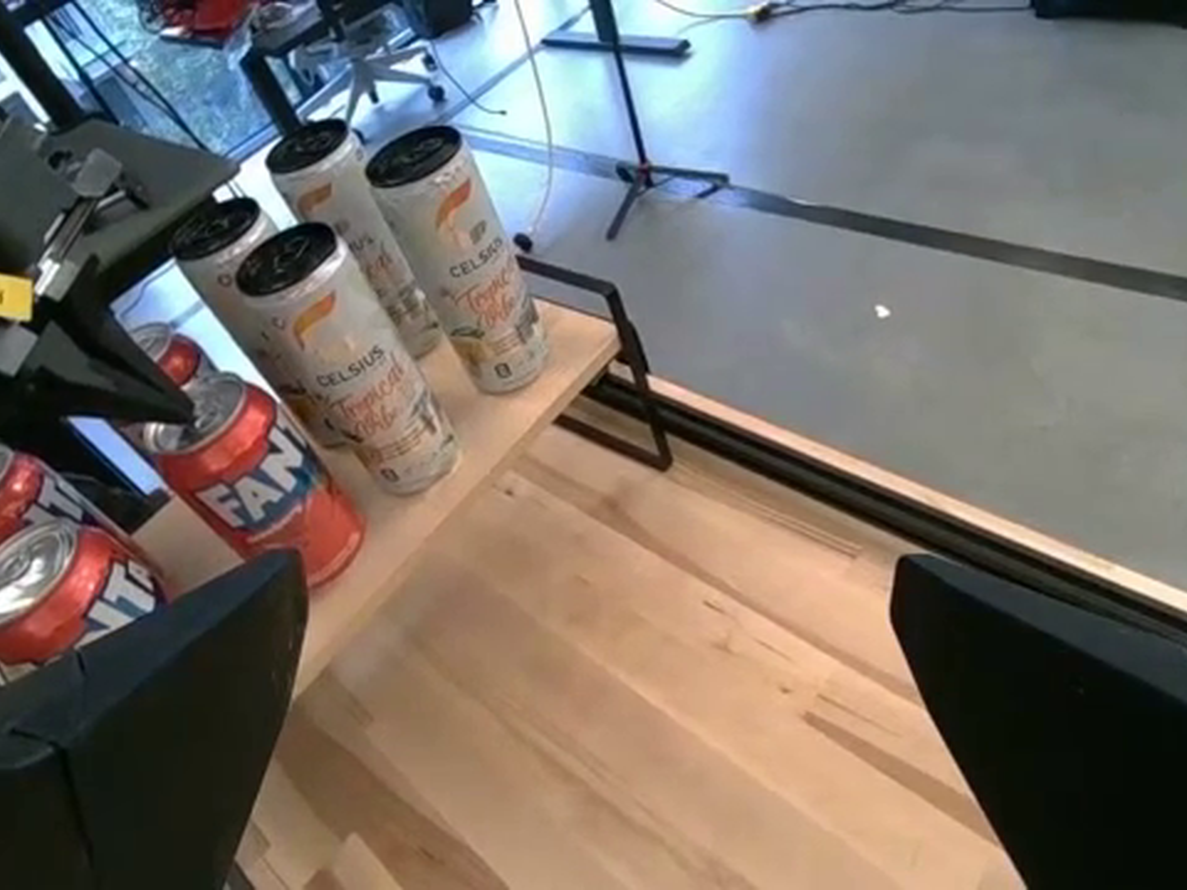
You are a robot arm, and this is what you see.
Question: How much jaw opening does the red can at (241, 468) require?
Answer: Something like 0.060 metres.

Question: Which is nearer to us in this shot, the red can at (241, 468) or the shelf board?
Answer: It looks like the red can is nearer.

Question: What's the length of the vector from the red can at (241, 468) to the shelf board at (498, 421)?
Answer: I'd say 0.168 metres.

